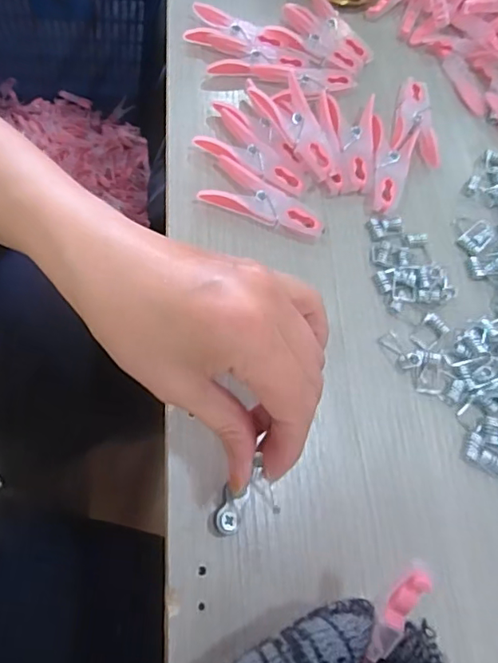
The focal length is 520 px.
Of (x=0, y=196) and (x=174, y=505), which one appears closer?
(x=0, y=196)

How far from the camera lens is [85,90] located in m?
1.076

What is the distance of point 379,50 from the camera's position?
398mm

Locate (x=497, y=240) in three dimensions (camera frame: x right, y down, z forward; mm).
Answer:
(158, -65, 354)

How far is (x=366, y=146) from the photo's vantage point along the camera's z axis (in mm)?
353

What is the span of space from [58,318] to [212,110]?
0.262 meters

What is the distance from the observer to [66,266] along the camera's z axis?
224 millimetres

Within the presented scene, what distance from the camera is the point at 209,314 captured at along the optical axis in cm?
20.0

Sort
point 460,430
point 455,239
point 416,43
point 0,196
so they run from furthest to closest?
1. point 416,43
2. point 455,239
3. point 460,430
4. point 0,196

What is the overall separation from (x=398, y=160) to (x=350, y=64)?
0.304 ft

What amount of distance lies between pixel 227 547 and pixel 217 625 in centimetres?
3.0

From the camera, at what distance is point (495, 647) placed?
11.52 inches

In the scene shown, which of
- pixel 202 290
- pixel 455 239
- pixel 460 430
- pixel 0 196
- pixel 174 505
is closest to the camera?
pixel 202 290

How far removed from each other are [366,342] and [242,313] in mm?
142

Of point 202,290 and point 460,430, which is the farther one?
point 460,430

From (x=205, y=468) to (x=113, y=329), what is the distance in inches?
3.93

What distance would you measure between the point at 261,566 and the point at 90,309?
148 mm

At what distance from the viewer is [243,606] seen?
273mm

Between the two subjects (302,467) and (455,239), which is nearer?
(302,467)

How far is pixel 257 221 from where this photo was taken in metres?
0.327

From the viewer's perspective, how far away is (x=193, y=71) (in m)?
0.360

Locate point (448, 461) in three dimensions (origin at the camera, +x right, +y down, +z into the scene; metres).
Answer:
(0.101, 0.061, 0.312)

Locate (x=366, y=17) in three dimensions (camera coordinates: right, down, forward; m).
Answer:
(0.099, -0.265, 0.405)
